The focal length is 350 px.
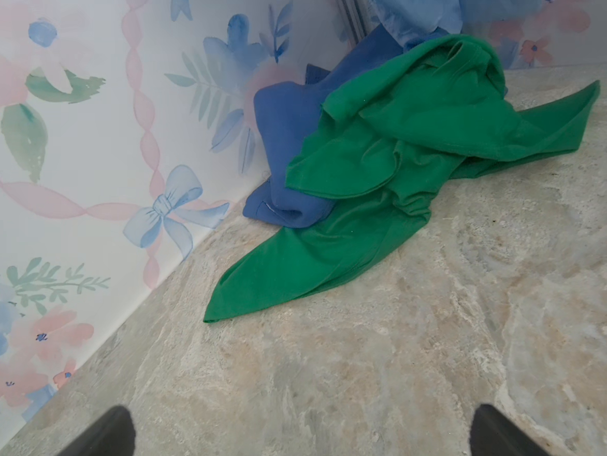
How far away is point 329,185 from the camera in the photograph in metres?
0.412

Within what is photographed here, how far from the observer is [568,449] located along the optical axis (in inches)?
8.66

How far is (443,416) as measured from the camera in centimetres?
26.3

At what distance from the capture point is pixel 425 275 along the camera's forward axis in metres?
0.348

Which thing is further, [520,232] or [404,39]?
[404,39]

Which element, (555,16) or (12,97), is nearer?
(12,97)

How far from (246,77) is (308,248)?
0.338 meters

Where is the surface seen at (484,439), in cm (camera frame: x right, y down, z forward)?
(4.5, 4.9, 8.8)

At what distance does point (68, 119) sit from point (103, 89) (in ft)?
0.196

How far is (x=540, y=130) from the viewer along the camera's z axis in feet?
1.220

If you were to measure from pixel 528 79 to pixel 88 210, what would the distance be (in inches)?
25.18

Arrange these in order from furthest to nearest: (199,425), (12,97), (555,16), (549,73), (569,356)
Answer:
(555,16) → (549,73) → (12,97) → (199,425) → (569,356)

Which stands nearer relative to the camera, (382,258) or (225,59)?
(382,258)

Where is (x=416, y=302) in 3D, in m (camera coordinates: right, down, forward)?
(0.108, 0.066, 0.334)

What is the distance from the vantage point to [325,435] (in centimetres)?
29.2

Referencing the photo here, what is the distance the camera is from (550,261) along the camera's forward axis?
301 millimetres

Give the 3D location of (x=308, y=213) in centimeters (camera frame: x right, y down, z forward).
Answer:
(0.6, -1.6, 42.9)

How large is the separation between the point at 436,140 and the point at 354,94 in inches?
4.05

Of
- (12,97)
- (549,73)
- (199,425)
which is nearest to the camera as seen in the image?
(199,425)

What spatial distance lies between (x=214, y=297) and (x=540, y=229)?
1.199ft

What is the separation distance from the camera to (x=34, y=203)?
460mm

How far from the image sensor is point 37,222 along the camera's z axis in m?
0.467
